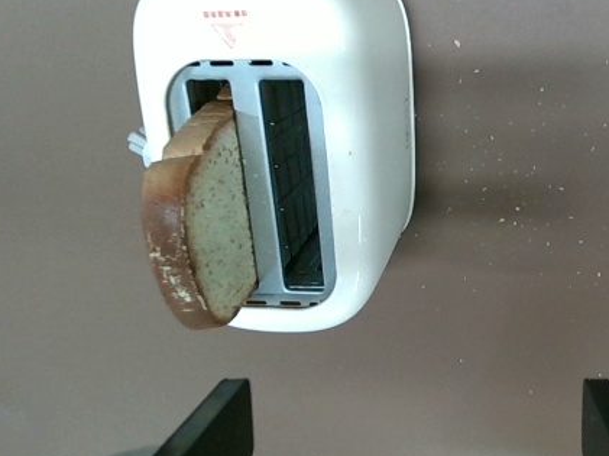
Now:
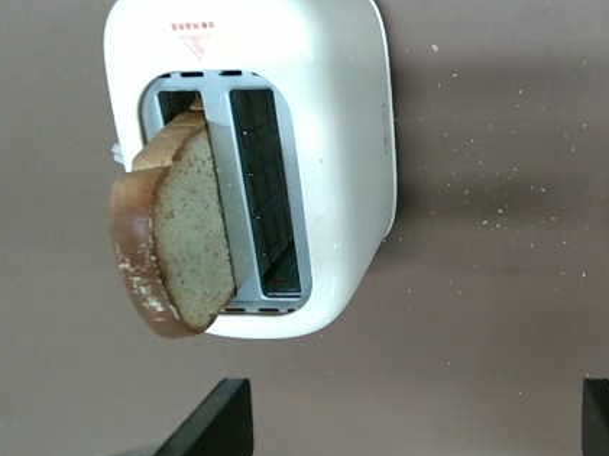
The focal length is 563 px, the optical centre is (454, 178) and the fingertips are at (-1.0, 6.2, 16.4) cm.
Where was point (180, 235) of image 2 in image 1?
[208, 225]
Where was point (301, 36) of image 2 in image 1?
[334, 27]
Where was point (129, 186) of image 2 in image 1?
[161, 174]
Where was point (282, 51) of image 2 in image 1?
[315, 41]
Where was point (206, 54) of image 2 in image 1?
[237, 43]
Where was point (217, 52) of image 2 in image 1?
[248, 41]
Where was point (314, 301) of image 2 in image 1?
[337, 295]
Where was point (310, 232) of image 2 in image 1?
[336, 225]
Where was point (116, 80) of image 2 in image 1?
[144, 68]
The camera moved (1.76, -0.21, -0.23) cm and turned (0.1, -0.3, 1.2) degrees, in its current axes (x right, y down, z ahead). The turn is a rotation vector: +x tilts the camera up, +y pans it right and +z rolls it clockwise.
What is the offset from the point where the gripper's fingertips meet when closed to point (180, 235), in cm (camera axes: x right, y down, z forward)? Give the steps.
In image 1: (208, 225)
Lens distortion: small
Without the rotation = (208, 225) rotated by (-0.1, 0.3, -1.2) degrees = (213, 231)
Parallax in x = 213 - 180 = 33 px
Pixels from centre = 213 - 454 = -241 px
Depth = (focal length × move right - pixels from centre × move ahead) / parallax = (563 × 1.76 - (-241) × (-0.23)) / 33 = (990.88 - 55.43) / 33 = 935.45 / 33 = 28.3 cm
Right of the camera ≈ -14.0 cm
Down from the camera ≈ 2.9 cm
From the fingertips = (right, down, depth) - fingertips = (-14.0, 2.9, 28.3) - (-1.0, 6.2, 16.4) = (-13.0, -3.3, 11.9) cm
Between the fingers? no
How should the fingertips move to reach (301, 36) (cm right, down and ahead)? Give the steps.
In image 1: (334, 27)
Lens distortion: small
Without the rotation = (334, 27) rotated by (-0.1, 0.3, -1.2) degrees = (334, 31)
Parallax in x = 334 - 301 = 33 px
Pixels from centre = 334 - 454 = -120 px
Depth = (focal length × move right - pixels from centre × move ahead) / parallax = (563 × 1.76 - (-120) × (-0.23)) / 33 = (990.88 - 27.6) / 33 = 963.28 / 33 = 29.2 cm
Right of the camera = (x - centre x) × depth / focal length = (301 - 454) × 29.2 / 563 = -7.9 cm
Down from the camera = (y - centre y) × depth / focal length = (36 - 178) × 29.2 / 563 = -7.4 cm
From the fingertips = (right, down, depth) - fingertips = (-7.9, -7.4, 29.2) - (-1.0, 6.2, 16.4) = (-6.9, -13.6, 12.8) cm
Between the fingers? no
